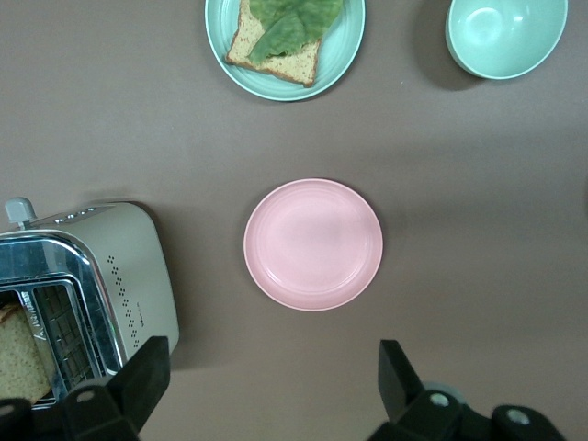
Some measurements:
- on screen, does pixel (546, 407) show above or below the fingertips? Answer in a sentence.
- Pixel (546, 407) appears below the fingertips in the photo.
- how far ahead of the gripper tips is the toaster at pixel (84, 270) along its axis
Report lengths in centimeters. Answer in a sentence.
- The forward distance from the fingertips along the tool axis to the toaster at pixel (84, 270) is 19.5 cm.
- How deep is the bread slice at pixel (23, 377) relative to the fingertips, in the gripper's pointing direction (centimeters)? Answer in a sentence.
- The along-axis distance from the fingertips to the bread slice at pixel (23, 377) works out to 20.3 cm.
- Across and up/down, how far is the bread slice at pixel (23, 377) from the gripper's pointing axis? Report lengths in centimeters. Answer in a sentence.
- The in-plane displacement from the gripper axis to the bread slice at pixel (23, 377) amounts to 28.2 cm left and 11.9 cm down.
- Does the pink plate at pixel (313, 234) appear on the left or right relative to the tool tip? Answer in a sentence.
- Aligning the TCP with the pink plate at pixel (313, 234) requires a shift to the right.
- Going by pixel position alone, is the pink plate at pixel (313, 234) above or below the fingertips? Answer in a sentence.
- The pink plate at pixel (313, 234) appears above the fingertips in the image.
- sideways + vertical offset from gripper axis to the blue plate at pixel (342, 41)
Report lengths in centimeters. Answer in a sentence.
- To line the gripper up with the blue plate at pixel (342, 41) in its own frame, it should move 6.8 cm right and 27.0 cm up.
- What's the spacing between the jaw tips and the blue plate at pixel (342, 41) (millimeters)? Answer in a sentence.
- Measured at the fingertips, my distance to the blue plate at pixel (342, 41) is 421 mm.
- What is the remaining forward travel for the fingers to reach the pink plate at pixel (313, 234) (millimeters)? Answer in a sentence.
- The gripper's remaining advance to be level with the pink plate at pixel (313, 234) is 362 mm.
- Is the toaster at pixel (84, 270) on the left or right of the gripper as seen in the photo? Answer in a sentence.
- To bring the tool in line with the toaster at pixel (84, 270), nudge it left.
